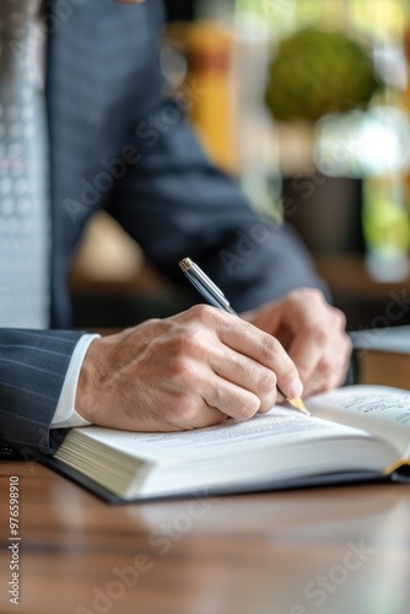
is the white shirt cuff at <71, 388> further away than 200 cm from cam
Return a boolean.
False
What's farther from the viewpoint: the spot at <330, 524> or the spot at <298, 310>?
The spot at <298, 310>
Okay, how far behind the silver pen at <224, 305> does the spot at <25, 123> sit? (Unit: centimetres)
38.6 cm
How far away does the spot at <189, 394> sit from the point where this was shot? (Unit: centimetres)
80.8 cm
